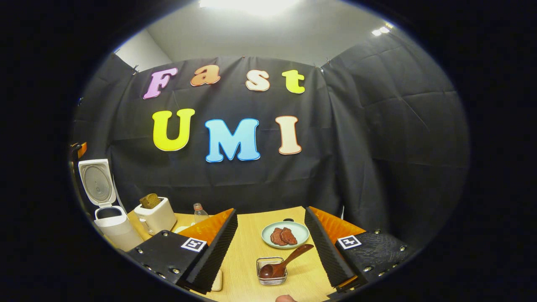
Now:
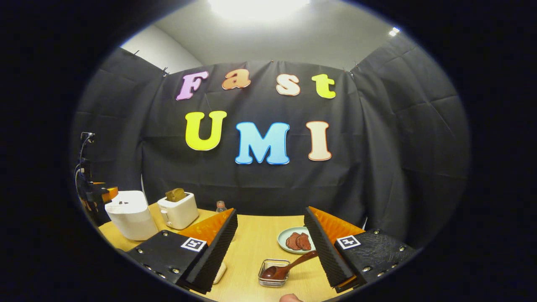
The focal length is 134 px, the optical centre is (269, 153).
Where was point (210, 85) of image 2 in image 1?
[179, 82]
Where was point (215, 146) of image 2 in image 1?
[184, 145]
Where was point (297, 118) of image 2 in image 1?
[266, 113]
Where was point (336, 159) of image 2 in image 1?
[306, 152]
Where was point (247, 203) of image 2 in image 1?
[221, 202]
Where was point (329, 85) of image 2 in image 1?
[299, 81]
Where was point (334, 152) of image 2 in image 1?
[304, 145]
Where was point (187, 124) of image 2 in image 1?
[154, 124]
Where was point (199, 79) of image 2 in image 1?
[167, 76]
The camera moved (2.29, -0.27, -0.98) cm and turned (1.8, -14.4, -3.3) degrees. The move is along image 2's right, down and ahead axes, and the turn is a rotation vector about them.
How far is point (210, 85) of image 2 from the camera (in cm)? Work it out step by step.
Same point in image 1: (179, 82)
Lens distortion: too large to triangulate
Estimated depth ≈ 88.1 cm
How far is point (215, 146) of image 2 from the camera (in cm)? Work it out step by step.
Same point in image 1: (184, 145)
Lens distortion: too large to triangulate
Estimated depth ≈ 87.5 cm
